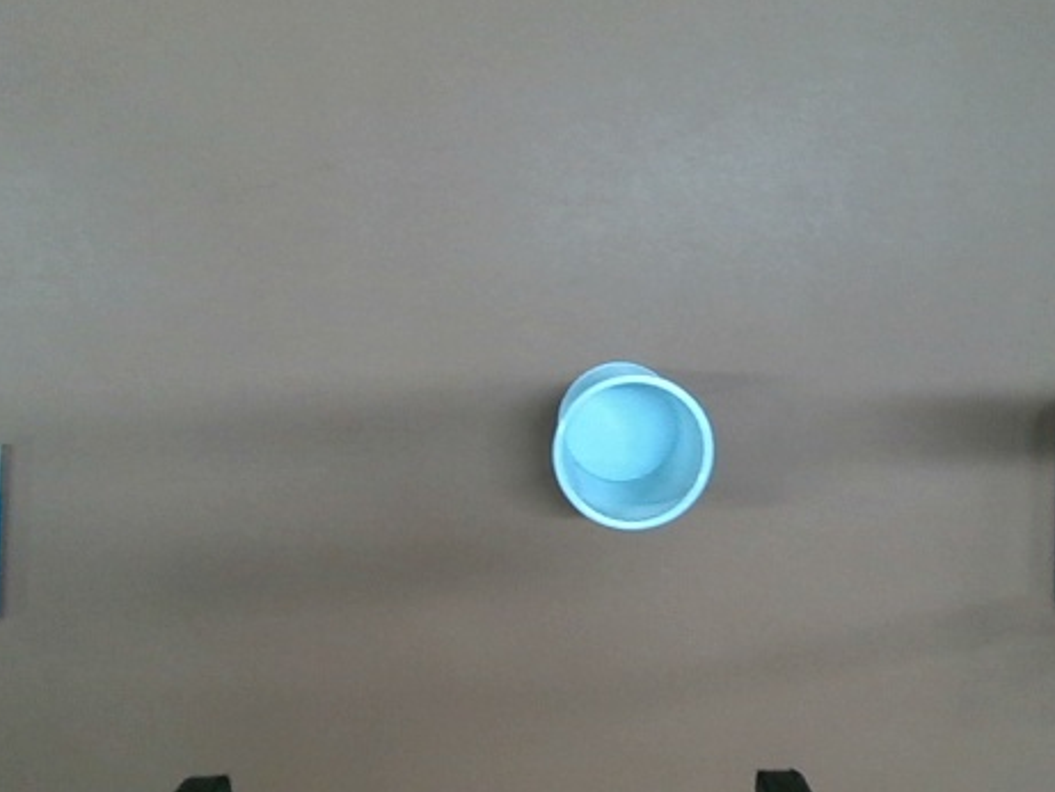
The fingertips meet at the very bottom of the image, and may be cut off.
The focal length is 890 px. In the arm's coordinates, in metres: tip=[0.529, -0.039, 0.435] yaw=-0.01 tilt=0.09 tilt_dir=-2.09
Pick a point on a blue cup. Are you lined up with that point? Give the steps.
Blue cup: pixel (632, 438)
Where the gripper would land: (557, 451)
Error right in the image: about 0.048 m
Error up in the image: about -0.008 m
Image right, in the arm's axes = (cos(yaw), sin(yaw)) = (cos(-0.01), sin(-0.01)) = (1.000, -0.010)
Image up, in the arm's axes = (-sin(yaw), cos(yaw)) = (0.010, 1.000)
Move = error right * image right + error up * image up = 0.048 * (1.000, -0.010) + (-0.008) * (0.010, 1.000) = (0.048, -0.008) m
Target = tip + move = (0.529, -0.039) + (0.048, -0.008) = (0.577, -0.047) m
Distance to move = sqrt(0.048^2 + (-0.008)^2) = 0.049 m
Lined up (within 0.02 m)? 0.049 >= 0.02, so no
